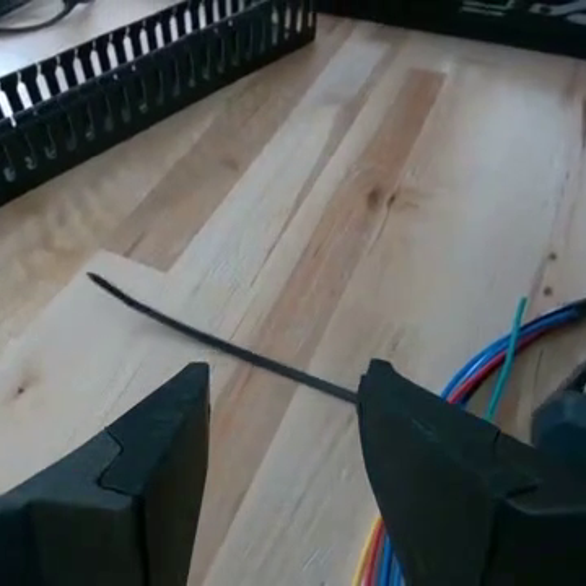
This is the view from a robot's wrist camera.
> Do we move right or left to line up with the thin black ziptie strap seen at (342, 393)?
Easy: right.
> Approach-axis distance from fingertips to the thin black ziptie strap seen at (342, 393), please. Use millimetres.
104 mm ahead.
